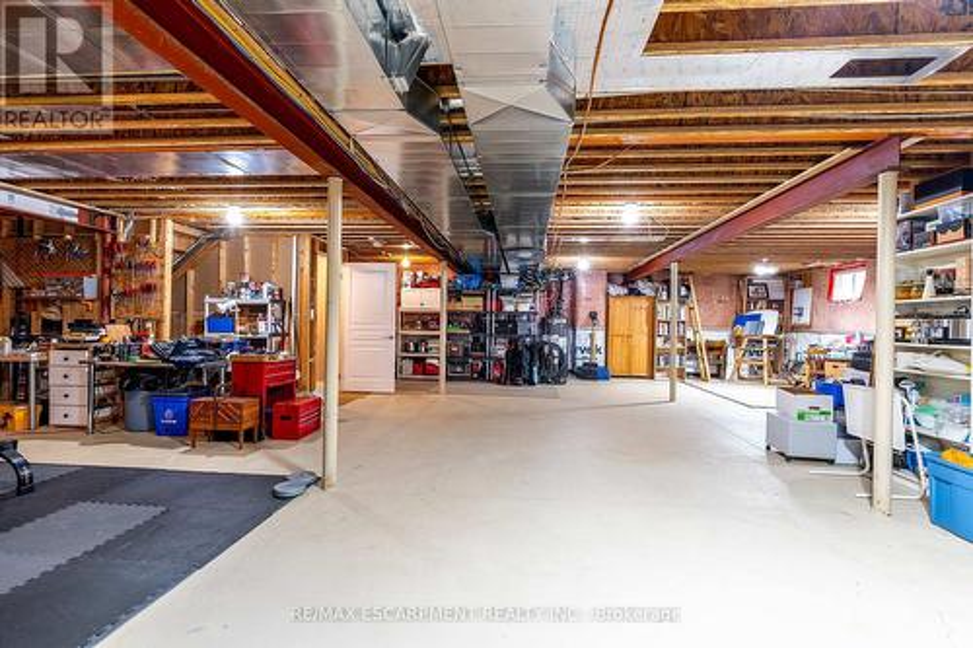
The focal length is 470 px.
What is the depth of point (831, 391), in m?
4.732
